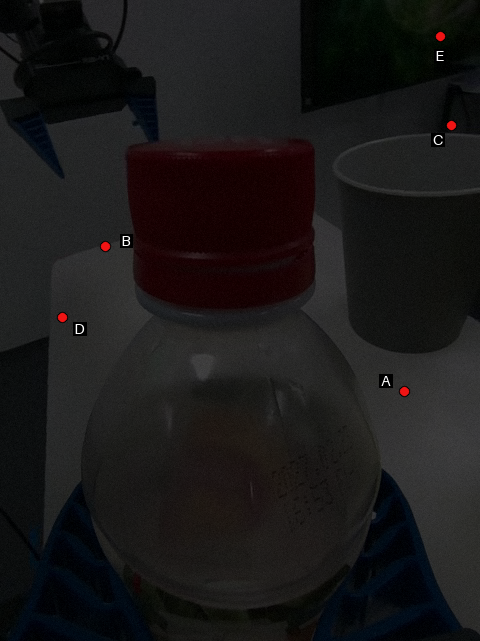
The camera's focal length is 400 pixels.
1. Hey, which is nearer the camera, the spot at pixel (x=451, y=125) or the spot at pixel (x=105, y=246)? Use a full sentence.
Weighing the spot at pixel (x=451, y=125) against the spot at pixel (x=105, y=246) for camera distance, the nearer is the spot at pixel (x=105, y=246).
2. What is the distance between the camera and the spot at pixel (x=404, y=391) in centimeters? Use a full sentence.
Relative to the camera, the spot at pixel (x=404, y=391) sits at a depth of 48 cm.
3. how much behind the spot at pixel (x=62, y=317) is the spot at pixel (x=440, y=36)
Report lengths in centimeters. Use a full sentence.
The additional distance from the camera to the spot at pixel (x=440, y=36), beyond the spot at pixel (x=62, y=317), is 73 cm.
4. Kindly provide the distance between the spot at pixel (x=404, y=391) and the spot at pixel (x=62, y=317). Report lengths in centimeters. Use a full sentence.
Going straight from the spot at pixel (x=404, y=391) to the spot at pixel (x=62, y=317) covers 58 cm.
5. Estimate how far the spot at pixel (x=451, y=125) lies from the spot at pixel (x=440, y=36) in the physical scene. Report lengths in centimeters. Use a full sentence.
Going straight from the spot at pixel (x=440, y=36) to the spot at pixel (x=451, y=125) covers 81 cm.
